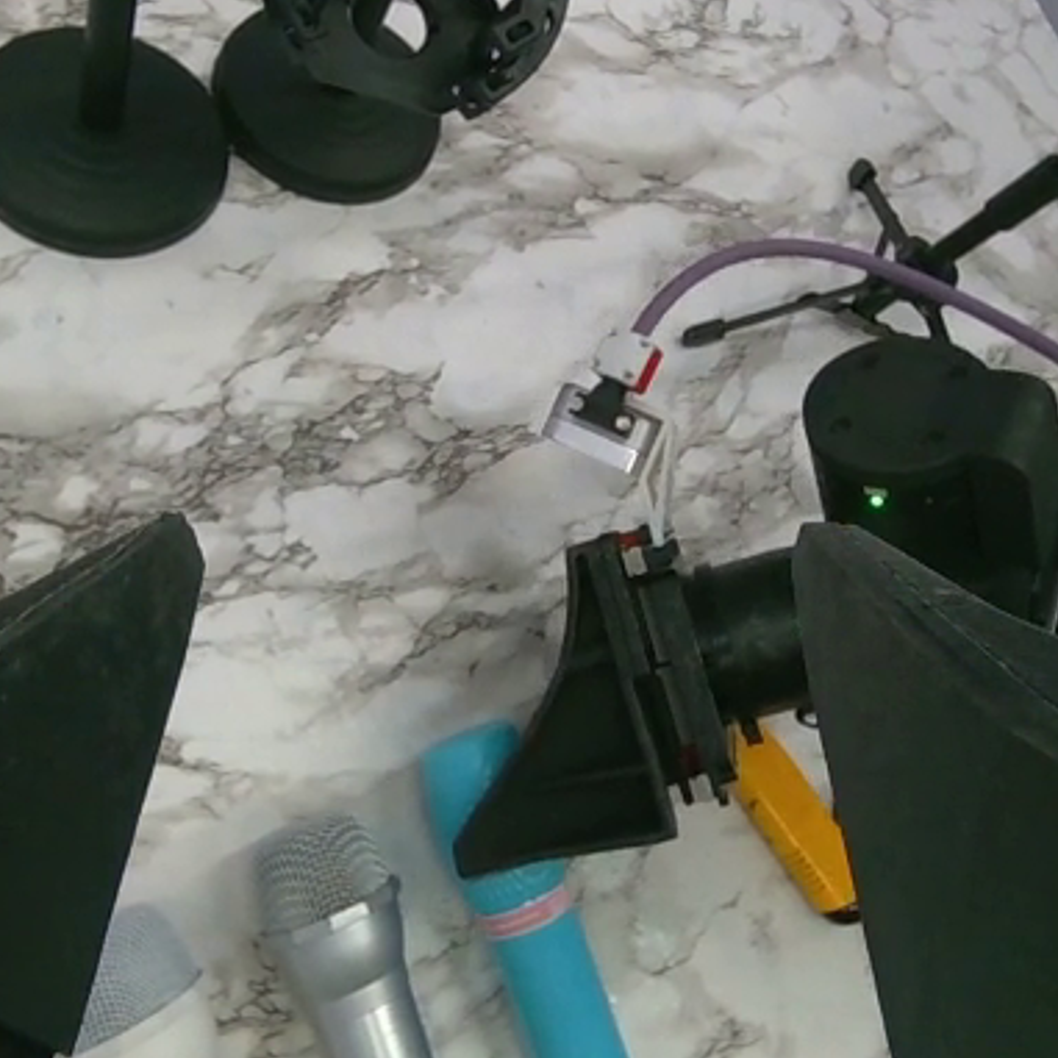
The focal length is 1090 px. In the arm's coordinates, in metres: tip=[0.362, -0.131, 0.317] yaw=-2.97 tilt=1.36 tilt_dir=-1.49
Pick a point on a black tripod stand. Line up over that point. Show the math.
Black tripod stand: at (87, 137)
Going straight down, the gripper lands at: (206, 807)
Gap right in the image ≈ -0.087 m
Gap up in the image ≈ 0.258 m
Image right, in the arm's axes = (cos(yaw), sin(yaw)) = (cos(-2.97), sin(-2.97)) = (-0.985, -0.171)
Image up, in the arm's axes = (-sin(yaw), cos(yaw)) = (0.171, -0.985)
Move = gap right * image right + gap up * image up = -0.087 * (-0.985, -0.171) + 0.258 * (0.171, -0.985) = (0.130, -0.239) m
Goal = tip + move = (0.362, -0.131) + (0.130, -0.239) = (0.492, -0.370) m
Length of the move = sqrt(0.130^2 + (-0.239)^2) = 0.272 m
Lined up to begin with (within 0.02 m)? 0.272 >= 0.02, so no
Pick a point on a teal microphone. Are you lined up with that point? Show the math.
Teal microphone: at (526, 909)
Going straight down, the gripper lands at: (206, 807)
Gap right in the image ≈ 0.109 m
Gap up in the image ≈ -0.034 m
Image right, in the arm's axes = (cos(yaw), sin(yaw)) = (cos(-2.97), sin(-2.97)) = (-0.985, -0.171)
Image up, in the arm's axes = (-sin(yaw), cos(yaw)) = (0.171, -0.985)
Move = gap right * image right + gap up * image up = 0.109 * (-0.985, -0.171) + (-0.034) * (0.171, -0.985) = (-0.113, 0.015) m
Goal = tip + move = (0.362, -0.131) + (-0.113, 0.015) = (0.249, -0.116) m
Length of the move = sqrt((-0.113)^2 + 0.015^2) = 0.114 m
Lined up (within 0.02 m)? 0.114 >= 0.02, so no
